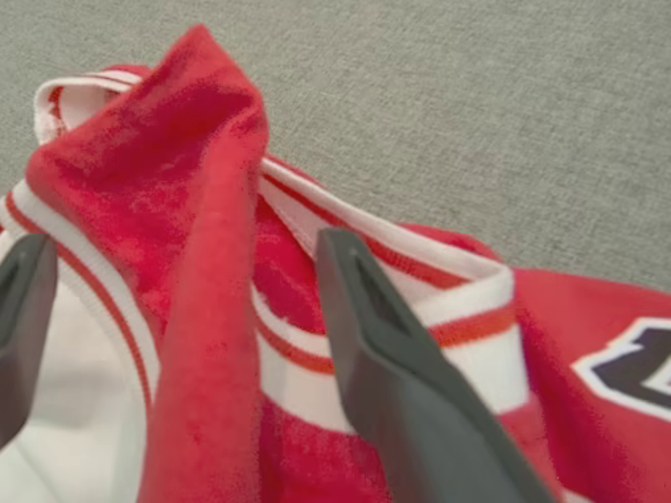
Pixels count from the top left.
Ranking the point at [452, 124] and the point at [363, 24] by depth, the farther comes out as the point at [363, 24].
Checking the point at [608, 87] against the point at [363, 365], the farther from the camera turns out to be the point at [608, 87].
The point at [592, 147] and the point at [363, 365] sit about 137 millimetres from each other.
